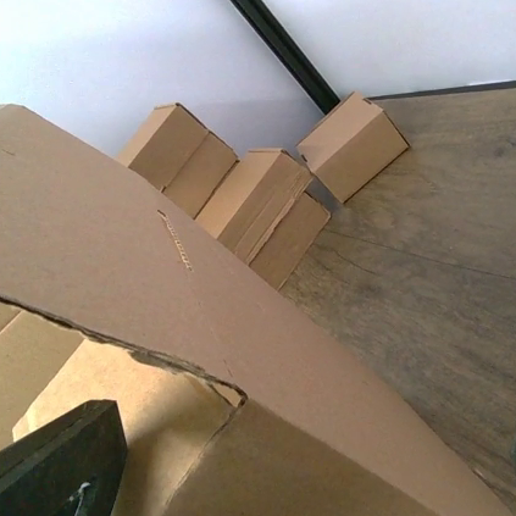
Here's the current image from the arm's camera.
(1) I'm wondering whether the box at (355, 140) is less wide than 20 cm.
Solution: yes
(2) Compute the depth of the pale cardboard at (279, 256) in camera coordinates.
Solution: 58.1 cm from the camera.
